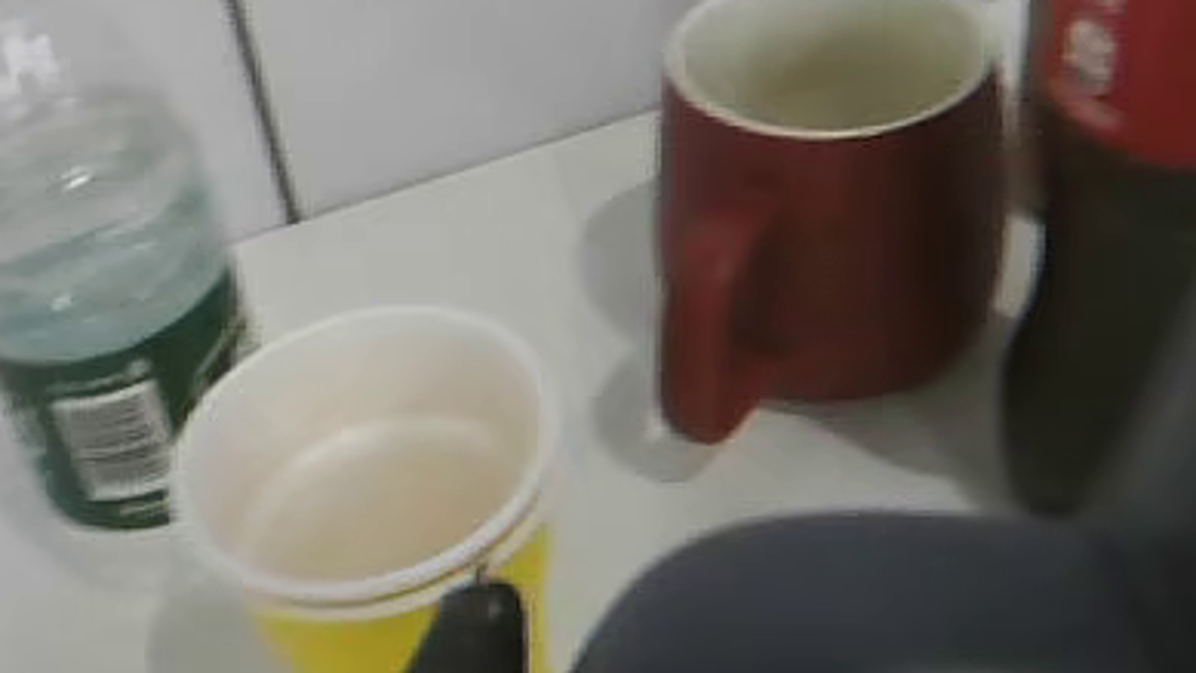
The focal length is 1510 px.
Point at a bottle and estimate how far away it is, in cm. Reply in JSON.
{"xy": [63, 192], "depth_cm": 30.2}
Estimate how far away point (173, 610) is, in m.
0.353
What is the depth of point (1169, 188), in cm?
27.0
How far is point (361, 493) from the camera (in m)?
0.307
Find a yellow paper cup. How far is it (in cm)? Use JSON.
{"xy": [364, 468], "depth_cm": 31.0}
